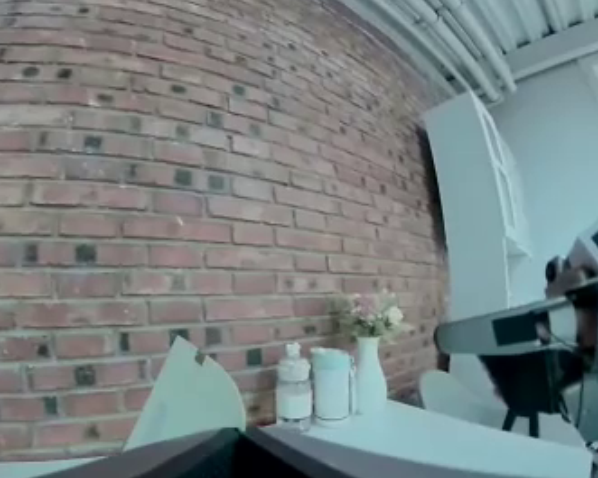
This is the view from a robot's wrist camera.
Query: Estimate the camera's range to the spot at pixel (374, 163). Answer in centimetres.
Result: approximately 102.9 cm
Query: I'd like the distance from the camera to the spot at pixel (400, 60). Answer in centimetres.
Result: approximately 148.7 cm
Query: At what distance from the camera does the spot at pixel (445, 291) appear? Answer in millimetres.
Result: approximately 1244 mm
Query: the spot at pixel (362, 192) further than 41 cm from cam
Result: yes
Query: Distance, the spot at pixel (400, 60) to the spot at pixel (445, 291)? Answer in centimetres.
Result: approximately 127.2 cm
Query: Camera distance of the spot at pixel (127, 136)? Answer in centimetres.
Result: approximately 49.5 cm
